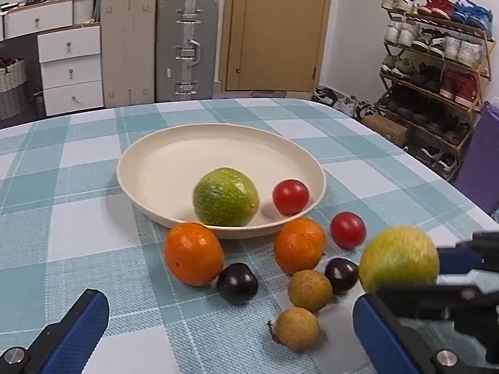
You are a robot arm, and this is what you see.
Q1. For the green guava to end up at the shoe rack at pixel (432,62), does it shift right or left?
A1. Right.

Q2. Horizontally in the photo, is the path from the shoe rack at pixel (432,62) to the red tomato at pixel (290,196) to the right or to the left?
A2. Left.

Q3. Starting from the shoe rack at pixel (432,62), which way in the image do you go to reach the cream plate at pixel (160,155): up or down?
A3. Down.

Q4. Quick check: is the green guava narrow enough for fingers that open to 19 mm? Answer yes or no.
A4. No.

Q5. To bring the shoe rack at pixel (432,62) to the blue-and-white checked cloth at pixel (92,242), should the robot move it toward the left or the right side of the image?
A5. Left.

